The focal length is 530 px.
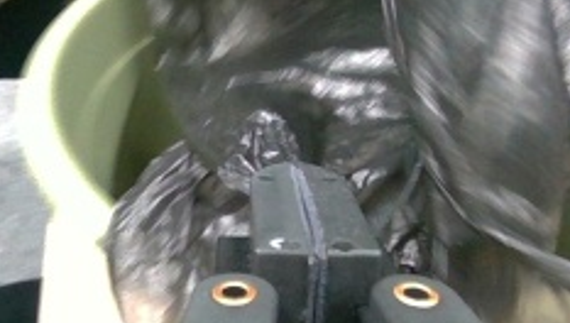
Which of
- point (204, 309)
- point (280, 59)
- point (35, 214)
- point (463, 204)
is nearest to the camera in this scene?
point (204, 309)

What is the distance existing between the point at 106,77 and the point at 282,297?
16.6cm

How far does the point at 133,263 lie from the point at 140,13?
0.483 ft

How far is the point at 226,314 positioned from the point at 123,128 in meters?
0.181

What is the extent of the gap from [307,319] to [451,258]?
56 mm

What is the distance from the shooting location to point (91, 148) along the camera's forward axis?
20.5cm

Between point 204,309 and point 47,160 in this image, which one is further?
point 47,160

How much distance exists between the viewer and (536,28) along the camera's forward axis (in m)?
0.142

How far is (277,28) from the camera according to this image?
18.5 cm

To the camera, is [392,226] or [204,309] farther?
[392,226]

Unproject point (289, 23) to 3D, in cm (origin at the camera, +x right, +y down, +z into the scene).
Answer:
(0.1, -4.7, 18.4)

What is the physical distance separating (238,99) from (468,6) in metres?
0.074

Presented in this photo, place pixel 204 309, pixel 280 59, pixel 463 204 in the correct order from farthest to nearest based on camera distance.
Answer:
pixel 280 59, pixel 463 204, pixel 204 309

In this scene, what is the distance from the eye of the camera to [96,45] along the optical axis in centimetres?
20.7

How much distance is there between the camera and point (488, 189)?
129 mm

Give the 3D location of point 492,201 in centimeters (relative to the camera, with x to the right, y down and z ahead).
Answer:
(4.8, 0.9, 12.7)

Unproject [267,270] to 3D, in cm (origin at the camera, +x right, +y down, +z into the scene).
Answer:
(-0.3, 1.6, 7.8)

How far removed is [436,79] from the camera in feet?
0.458

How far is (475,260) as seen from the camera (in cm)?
12.1

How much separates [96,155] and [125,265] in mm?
107

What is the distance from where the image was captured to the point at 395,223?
0.131 metres

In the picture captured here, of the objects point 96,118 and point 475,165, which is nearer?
point 475,165

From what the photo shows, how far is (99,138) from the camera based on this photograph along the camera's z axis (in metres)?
0.213
